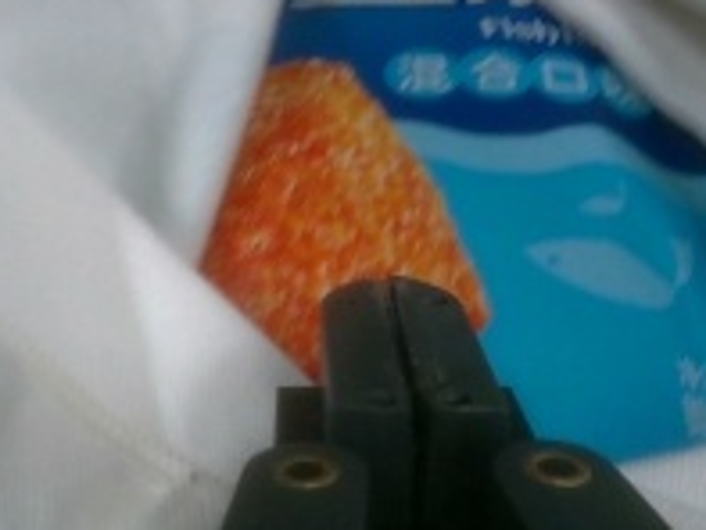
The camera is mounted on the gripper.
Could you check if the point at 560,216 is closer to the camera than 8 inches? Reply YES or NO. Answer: YES
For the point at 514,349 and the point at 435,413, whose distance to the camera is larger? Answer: The point at 514,349 is farther.
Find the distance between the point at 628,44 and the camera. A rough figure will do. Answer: It's 7 inches away.
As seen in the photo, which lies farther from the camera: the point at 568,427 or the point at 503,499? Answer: My answer is the point at 568,427.
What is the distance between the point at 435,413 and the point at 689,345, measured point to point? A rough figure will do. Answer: I get 3 inches.
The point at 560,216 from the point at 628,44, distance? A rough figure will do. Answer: About 2 inches, straight-line.
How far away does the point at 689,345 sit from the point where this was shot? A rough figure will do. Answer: Around 6 inches.
